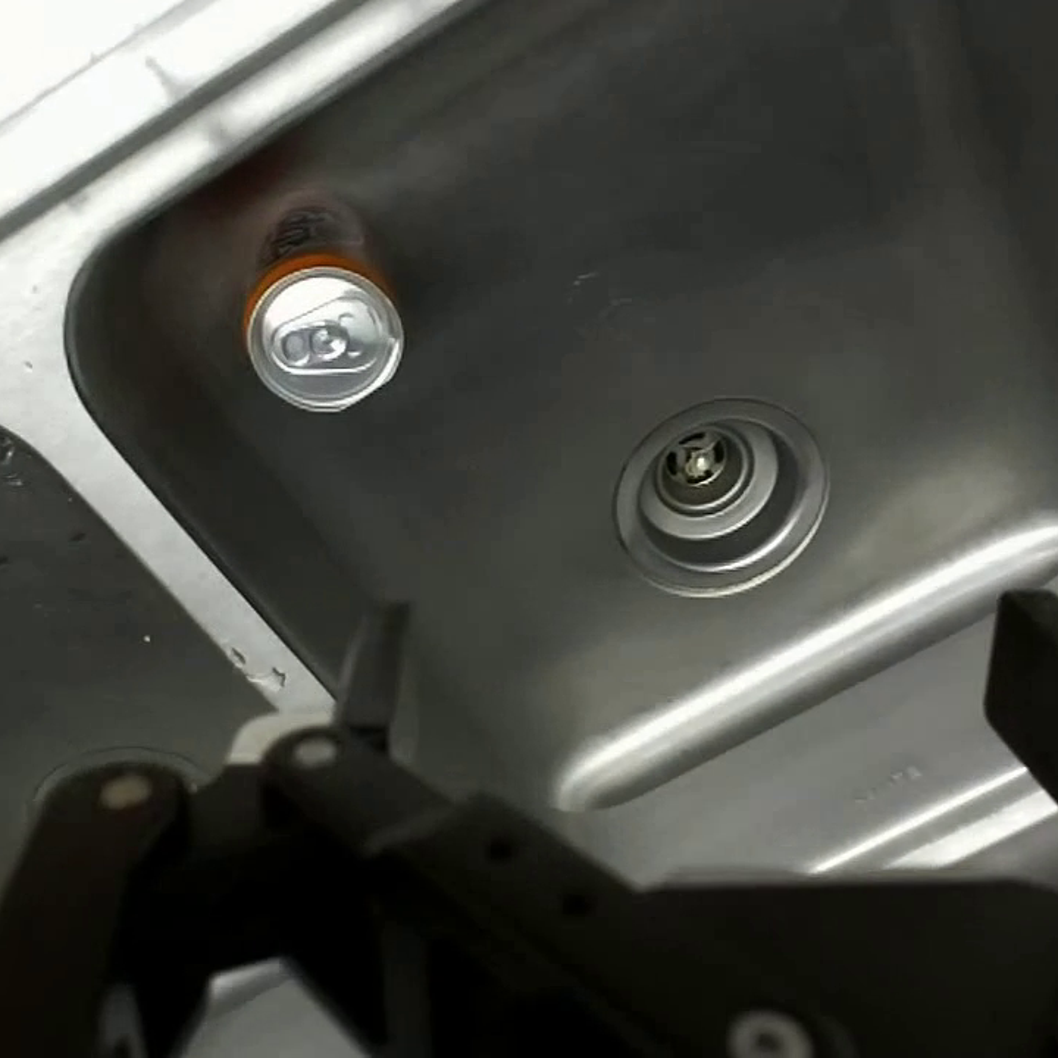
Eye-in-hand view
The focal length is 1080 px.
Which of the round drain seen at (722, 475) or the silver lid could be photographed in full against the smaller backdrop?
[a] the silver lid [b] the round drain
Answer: [a]
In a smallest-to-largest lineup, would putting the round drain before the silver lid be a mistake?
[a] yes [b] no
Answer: [a]
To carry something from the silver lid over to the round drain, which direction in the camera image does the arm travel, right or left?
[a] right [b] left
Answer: [a]
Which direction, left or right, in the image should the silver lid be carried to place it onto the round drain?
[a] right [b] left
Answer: [a]
